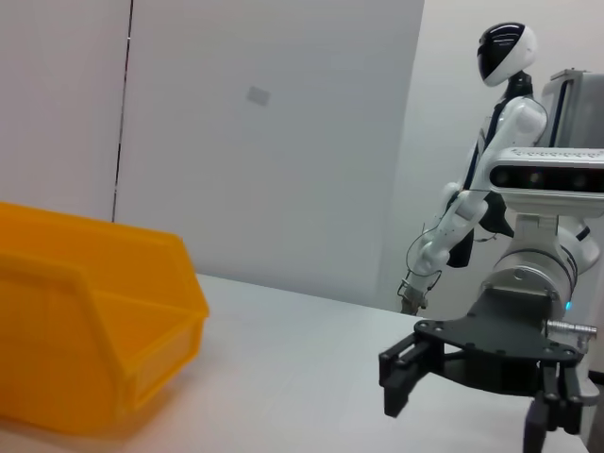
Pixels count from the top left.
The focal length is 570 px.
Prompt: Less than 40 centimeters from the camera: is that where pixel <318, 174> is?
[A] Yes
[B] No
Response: [B]

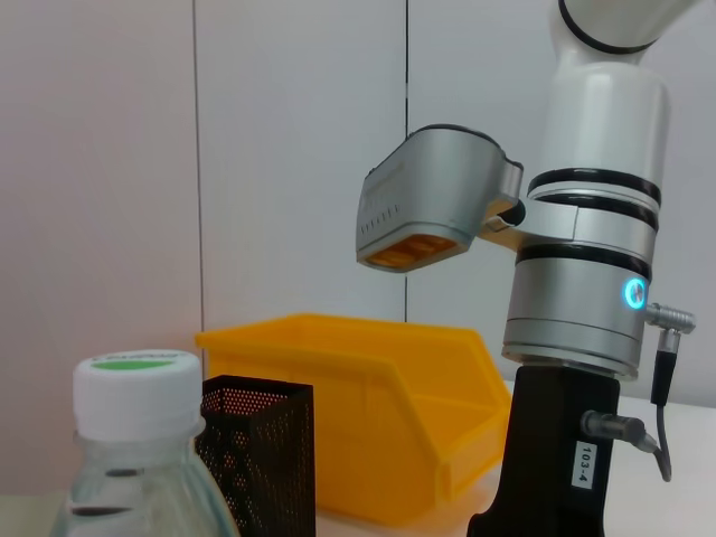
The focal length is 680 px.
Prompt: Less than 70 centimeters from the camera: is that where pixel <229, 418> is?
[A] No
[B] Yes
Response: [B]

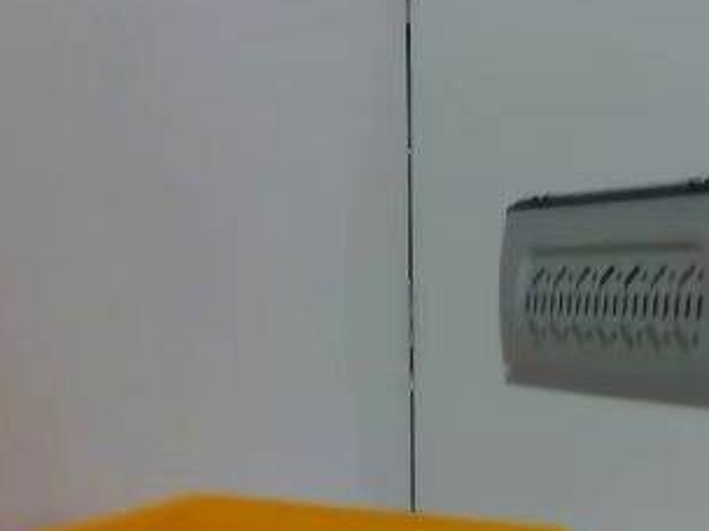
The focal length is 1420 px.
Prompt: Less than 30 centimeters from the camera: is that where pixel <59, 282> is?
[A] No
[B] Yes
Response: [A]

